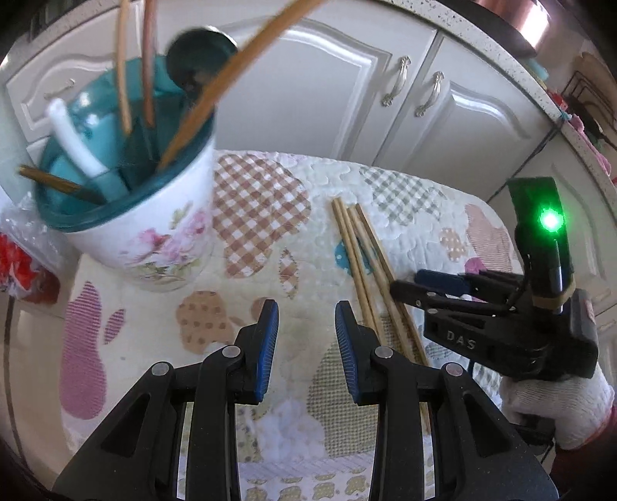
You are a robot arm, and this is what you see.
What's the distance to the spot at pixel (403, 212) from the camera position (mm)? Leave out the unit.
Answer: 258
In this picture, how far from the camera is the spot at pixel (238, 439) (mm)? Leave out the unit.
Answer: 125
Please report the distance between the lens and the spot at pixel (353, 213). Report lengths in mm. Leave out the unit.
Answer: 237
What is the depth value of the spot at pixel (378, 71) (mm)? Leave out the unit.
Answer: 294
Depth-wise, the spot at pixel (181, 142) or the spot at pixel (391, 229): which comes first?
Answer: spot at pixel (181, 142)
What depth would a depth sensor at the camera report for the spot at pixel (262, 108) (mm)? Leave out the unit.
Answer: 360
